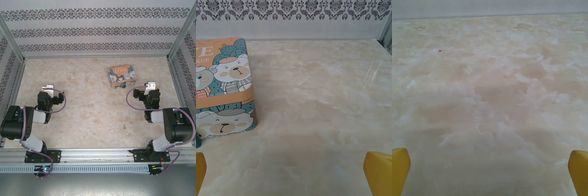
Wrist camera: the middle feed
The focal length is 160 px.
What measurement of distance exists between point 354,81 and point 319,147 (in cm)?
15.4

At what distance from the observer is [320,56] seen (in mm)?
356

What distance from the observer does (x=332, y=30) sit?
17.36 inches

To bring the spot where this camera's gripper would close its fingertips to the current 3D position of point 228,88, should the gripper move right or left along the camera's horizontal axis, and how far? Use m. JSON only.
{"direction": "left", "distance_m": 0.061}

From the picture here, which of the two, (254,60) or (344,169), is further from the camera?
(254,60)

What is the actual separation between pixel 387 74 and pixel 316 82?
143 millimetres

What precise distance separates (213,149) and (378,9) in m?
0.481

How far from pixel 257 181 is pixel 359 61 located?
0.303 meters

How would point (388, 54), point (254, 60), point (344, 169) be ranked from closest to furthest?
point (344, 169), point (254, 60), point (388, 54)

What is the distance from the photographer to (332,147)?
0.199 metres

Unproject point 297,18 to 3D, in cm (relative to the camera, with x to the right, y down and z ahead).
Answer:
(0.9, -20.5, 41.4)

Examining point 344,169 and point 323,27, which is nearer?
point 344,169

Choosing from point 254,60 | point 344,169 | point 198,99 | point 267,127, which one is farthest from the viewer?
point 254,60

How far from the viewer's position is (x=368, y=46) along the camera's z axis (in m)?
0.400

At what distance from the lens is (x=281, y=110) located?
0.781 ft

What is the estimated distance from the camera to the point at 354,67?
331mm

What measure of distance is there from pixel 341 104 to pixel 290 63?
5.38 inches

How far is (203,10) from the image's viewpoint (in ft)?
1.243

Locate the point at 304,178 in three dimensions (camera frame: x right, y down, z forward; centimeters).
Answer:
(1.1, 8.6, 17.1)

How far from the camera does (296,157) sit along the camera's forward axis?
0.616 feet

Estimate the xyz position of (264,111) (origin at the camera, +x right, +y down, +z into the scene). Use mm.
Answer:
(-43, 20, 235)

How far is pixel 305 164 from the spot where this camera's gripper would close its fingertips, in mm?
99

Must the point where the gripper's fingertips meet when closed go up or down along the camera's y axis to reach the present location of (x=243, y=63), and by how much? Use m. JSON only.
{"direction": "up", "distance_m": 0.079}

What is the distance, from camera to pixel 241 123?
19.4cm

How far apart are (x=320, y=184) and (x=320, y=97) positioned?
0.132 metres

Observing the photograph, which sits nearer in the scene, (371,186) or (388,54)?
(371,186)

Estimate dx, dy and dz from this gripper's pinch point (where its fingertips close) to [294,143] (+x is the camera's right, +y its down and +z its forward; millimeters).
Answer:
(5, 20, 108)
